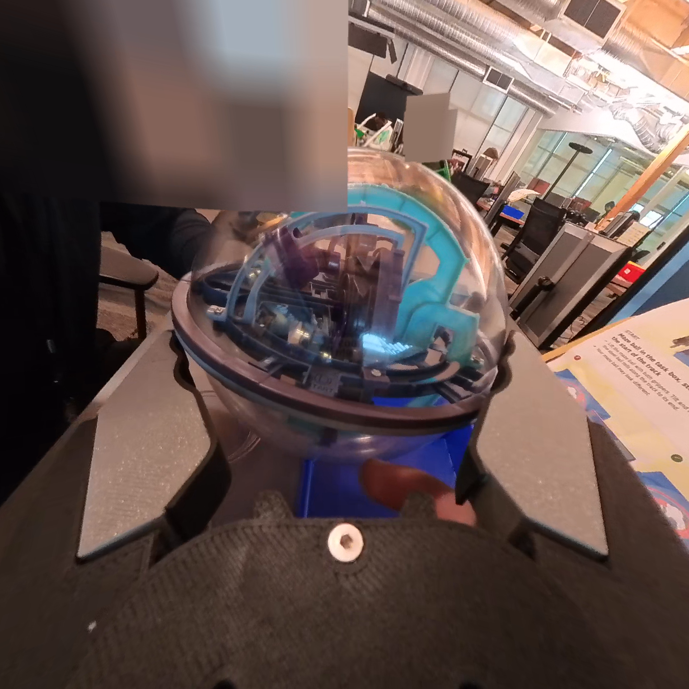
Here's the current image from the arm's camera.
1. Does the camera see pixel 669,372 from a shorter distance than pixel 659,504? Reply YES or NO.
NO
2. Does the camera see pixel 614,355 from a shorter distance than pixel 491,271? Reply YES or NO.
NO
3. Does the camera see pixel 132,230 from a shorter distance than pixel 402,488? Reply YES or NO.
NO
